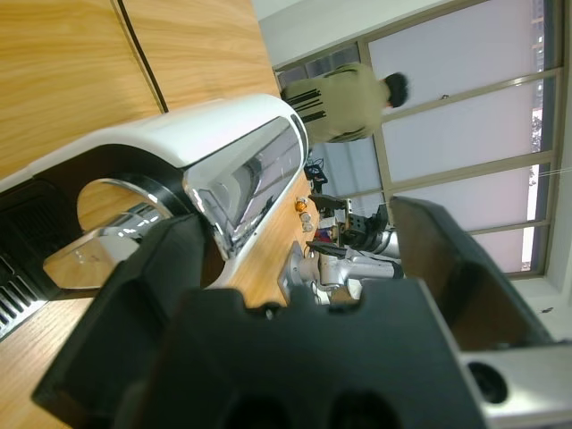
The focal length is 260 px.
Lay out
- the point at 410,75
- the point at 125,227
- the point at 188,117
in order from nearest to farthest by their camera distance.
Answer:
the point at 125,227, the point at 188,117, the point at 410,75

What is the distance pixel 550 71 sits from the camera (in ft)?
6.18

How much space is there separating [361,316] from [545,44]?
2.89 metres

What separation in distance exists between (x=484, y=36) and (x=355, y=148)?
120.7cm

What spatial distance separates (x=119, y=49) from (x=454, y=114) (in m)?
2.52

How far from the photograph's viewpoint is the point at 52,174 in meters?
0.14

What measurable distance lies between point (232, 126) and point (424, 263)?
0.14m

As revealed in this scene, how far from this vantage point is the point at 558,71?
1869mm

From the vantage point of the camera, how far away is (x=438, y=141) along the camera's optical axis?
2301 millimetres

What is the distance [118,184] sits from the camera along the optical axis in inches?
4.88

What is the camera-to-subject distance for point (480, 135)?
220.7cm

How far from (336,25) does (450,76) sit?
973 mm

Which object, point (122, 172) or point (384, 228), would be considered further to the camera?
point (384, 228)

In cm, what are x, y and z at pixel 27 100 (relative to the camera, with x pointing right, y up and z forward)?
(-24.2, 12.0, 23.4)

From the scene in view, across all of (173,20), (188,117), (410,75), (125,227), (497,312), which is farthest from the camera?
(410,75)

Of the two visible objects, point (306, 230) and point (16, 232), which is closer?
point (16, 232)

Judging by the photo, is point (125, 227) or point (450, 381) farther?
point (125, 227)

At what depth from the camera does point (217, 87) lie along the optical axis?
0.55 metres

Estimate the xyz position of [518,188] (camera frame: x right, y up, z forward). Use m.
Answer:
(2.019, 0.386, 2.335)

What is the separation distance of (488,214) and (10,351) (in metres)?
3.12

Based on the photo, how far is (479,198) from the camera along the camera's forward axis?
96.62 inches

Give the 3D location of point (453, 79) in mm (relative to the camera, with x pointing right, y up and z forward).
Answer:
(1272, 1191, 2070)

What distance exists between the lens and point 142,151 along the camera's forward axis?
121 millimetres
